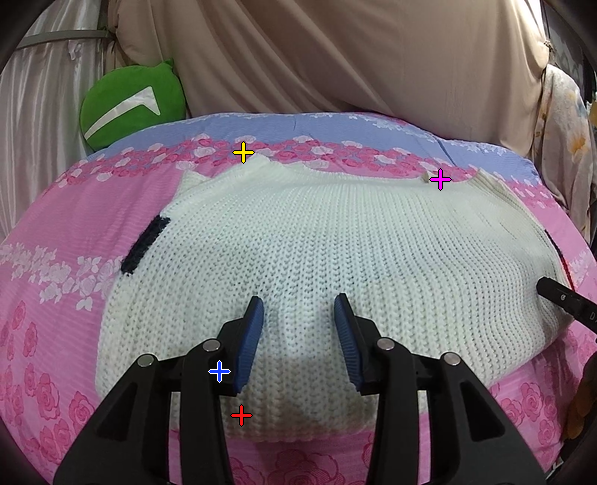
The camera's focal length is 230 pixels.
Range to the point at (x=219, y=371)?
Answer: Roughly 66 mm.
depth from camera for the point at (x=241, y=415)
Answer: 77 mm from the camera.
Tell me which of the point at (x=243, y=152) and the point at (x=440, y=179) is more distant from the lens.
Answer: The point at (x=243, y=152) is farther.
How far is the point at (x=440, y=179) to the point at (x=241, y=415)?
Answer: roughly 320 mm
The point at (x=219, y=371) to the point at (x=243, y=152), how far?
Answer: I get 296 mm.
